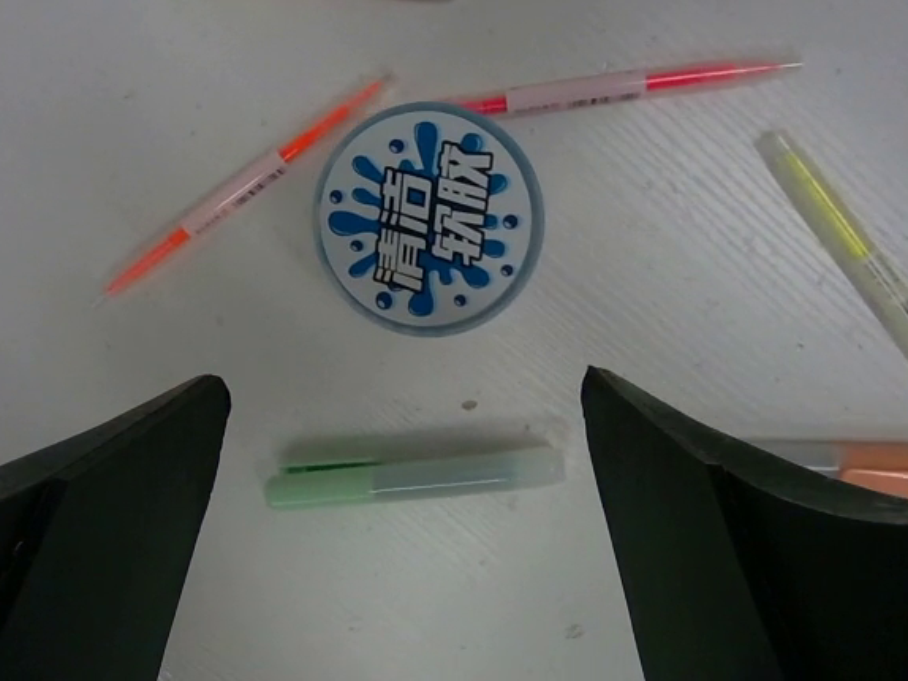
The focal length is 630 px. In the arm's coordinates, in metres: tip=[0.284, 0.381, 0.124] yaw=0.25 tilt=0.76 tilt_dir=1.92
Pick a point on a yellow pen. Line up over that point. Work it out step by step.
Yellow pen: pixel (821, 206)
Going straight down, the gripper lands at: (437, 326)
Gap right in the image ≈ 0.139 m
Gap up in the image ≈ 0.044 m
Image right, in the arm's axes = (cos(yaw), sin(yaw)) = (cos(0.25), sin(0.25)) = (0.969, 0.247)
Image up, in the arm's axes = (-sin(yaw), cos(yaw)) = (-0.247, 0.969)
Move = gap right × image right + gap up × image up = 0.139 × (0.969, 0.247) + 0.044 × (-0.247, 0.969) = (0.124, 0.077) m
Target = tip + move = (0.284, 0.381) + (0.124, 0.077) = (0.408, 0.458) m
Length of the move = √(0.124² + 0.077²) = 0.146 m
Already lined up (within 0.02 m)? 0.146 ≥ 0.02, so no
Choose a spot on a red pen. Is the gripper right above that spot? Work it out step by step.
Red pen: pixel (624, 86)
Going straight down, the gripper lands at: (437, 326)
Gap right in the image ≈ 0.069 m
Gap up in the image ≈ 0.087 m
Image right, in the arm's axes = (cos(yaw), sin(yaw)) = (cos(0.25), sin(0.25)) = (0.969, 0.247)
Image up, in the arm's axes = (-sin(yaw), cos(yaw)) = (-0.247, 0.969)
Move = gap right × image right + gap up × image up = 0.069 × (0.969, 0.247) + 0.087 × (-0.247, 0.969) = (0.045, 0.101) m
Target = tip + move = (0.284, 0.381) + (0.045, 0.101) = (0.329, 0.482) m
Length of the move = √(0.045² + 0.101²) = 0.111 m
Lined up (within 0.02 m)? 0.111 ≥ 0.02, so no
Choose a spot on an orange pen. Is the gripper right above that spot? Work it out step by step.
Orange pen: pixel (238, 190)
Going straight down, the gripper lands at: (437, 326)
Gap right in the image ≈ -0.075 m
Gap up in the image ≈ 0.053 m
Image right, in the arm's axes = (cos(yaw), sin(yaw)) = (cos(0.25), sin(0.25)) = (0.969, 0.247)
Image up, in the arm's axes = (-sin(yaw), cos(yaw)) = (-0.247, 0.969)
Move = gap right × image right + gap up × image up = -0.075 × (0.969, 0.247) + 0.053 × (-0.247, 0.969) = (-0.086, 0.033) m
Target = tip + move = (0.284, 0.381) + (-0.086, 0.033) = (0.198, 0.414) m
Length of the move = √((-0.086)² + 0.033²) = 0.092 m
Lined up (within 0.02 m)? 0.092 ≥ 0.02, so no
